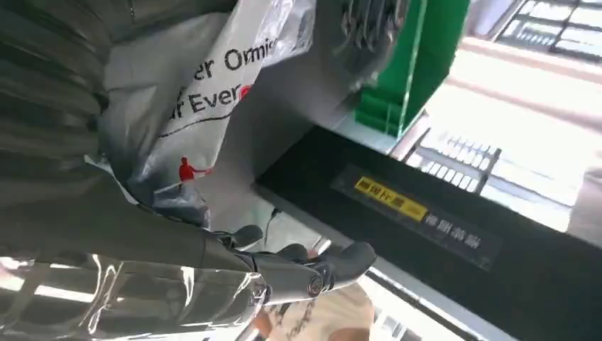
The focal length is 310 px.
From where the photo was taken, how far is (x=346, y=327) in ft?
2.771
